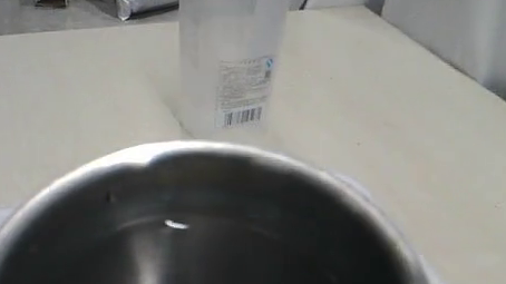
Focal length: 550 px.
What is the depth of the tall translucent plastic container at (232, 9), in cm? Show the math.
Real size ≈ 6.6 cm
Edge pixels: (181, 54), (276, 54)
Size in the image = 276 − 181 = 95 px
Depth = focal length × real size / size in the image = 550 × 6.6 / 95 = 38.2 cm
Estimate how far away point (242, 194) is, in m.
0.11
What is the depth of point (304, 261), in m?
0.11
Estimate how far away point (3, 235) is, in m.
0.09
